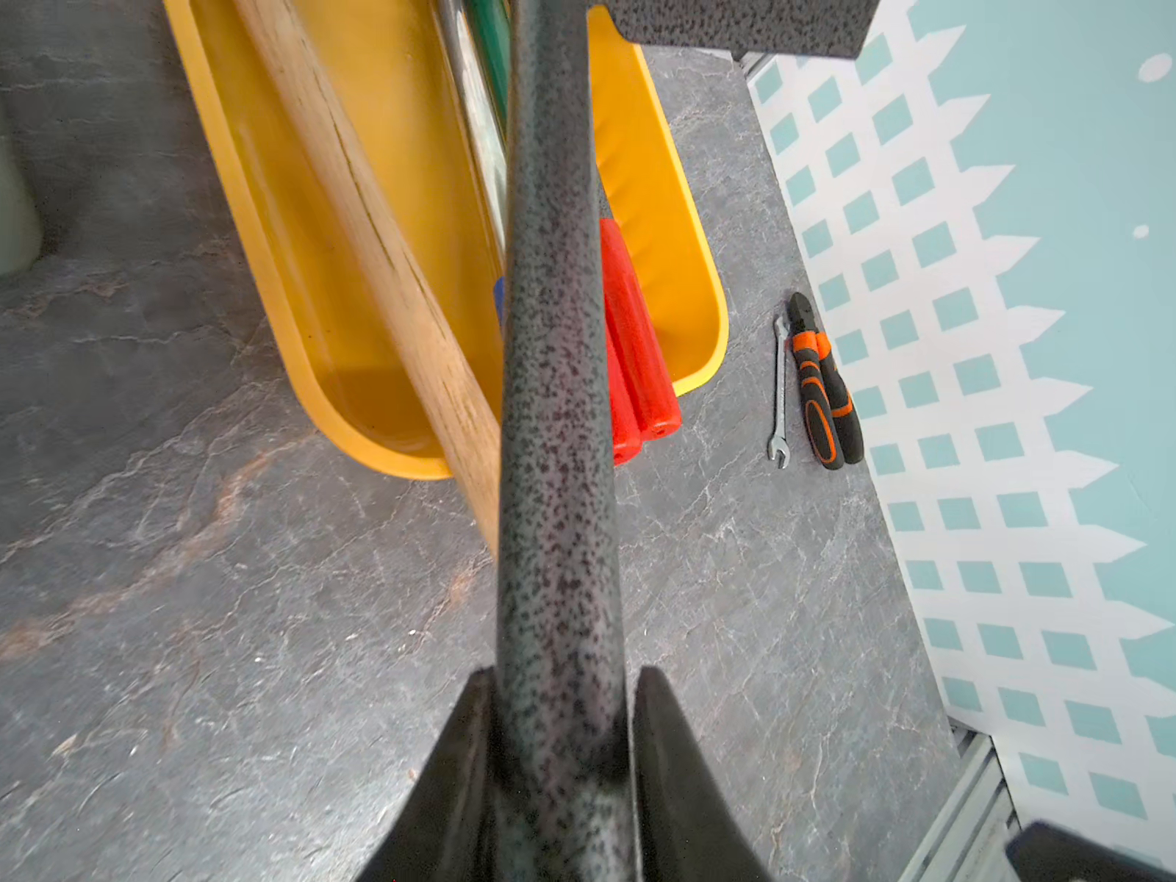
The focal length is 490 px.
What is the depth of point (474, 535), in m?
0.273
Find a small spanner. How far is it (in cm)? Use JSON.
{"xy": [778, 451], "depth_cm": 42.4}
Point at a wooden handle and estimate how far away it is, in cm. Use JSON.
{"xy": [431, 353], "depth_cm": 19.3}
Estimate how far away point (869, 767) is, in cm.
40.3
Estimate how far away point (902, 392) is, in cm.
51.4
